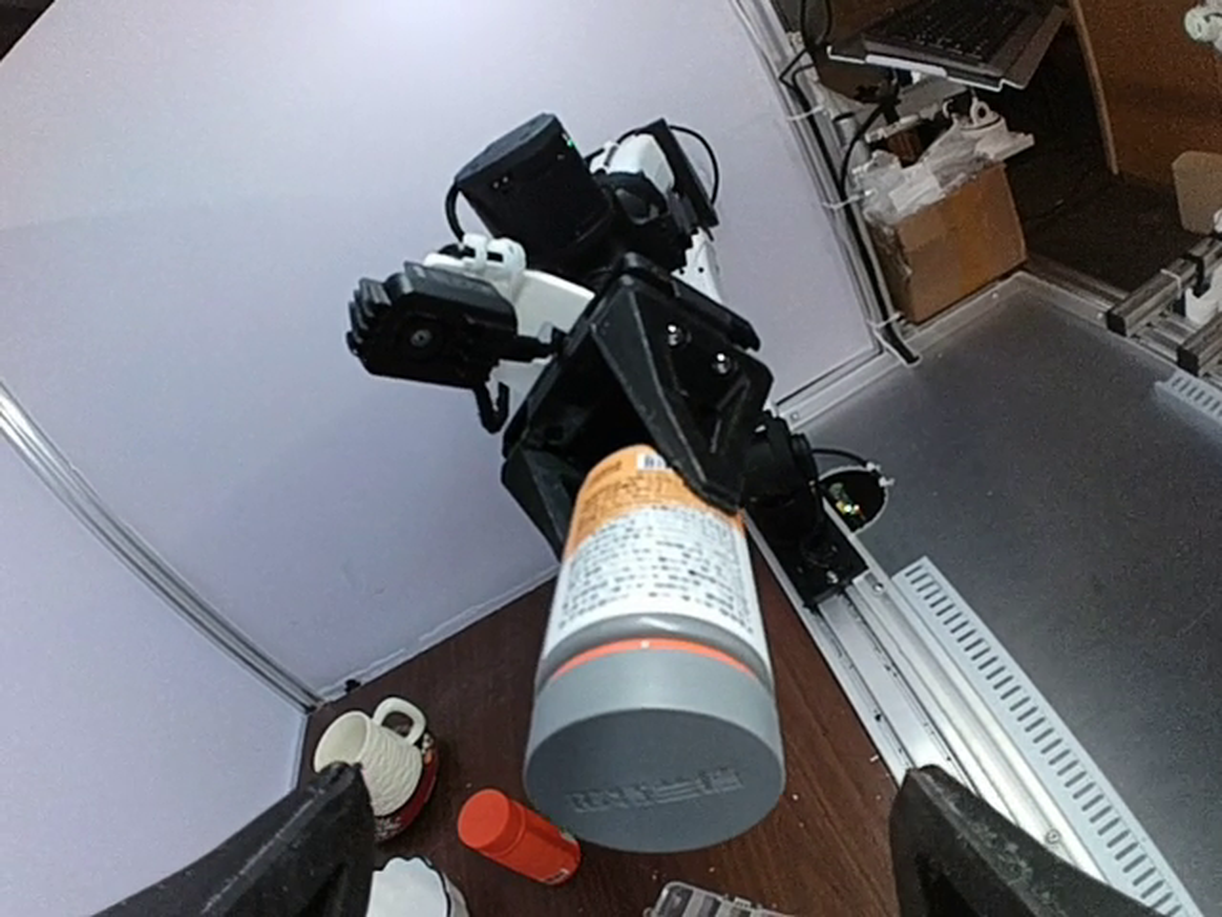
Would the lens need a longer focus distance for the labelled bottle at pixel column 655, row 755 than for the orange label at pixel column 631, row 482?
A) no
B) yes
A) no
If a photographer sorted just the orange label at pixel column 631, row 482 and the labelled bottle at pixel column 655, row 755 into near and far layers, would the labelled bottle at pixel column 655, row 755 go in the background or the foreground?
A) the background
B) the foreground
B) the foreground
If you pan a magnifier upward starting at the photo's bottom edge, which of the labelled bottle at pixel column 655, row 755 or the orange label at pixel column 631, row 482 does it pass over first?
A) the labelled bottle
B) the orange label
A) the labelled bottle
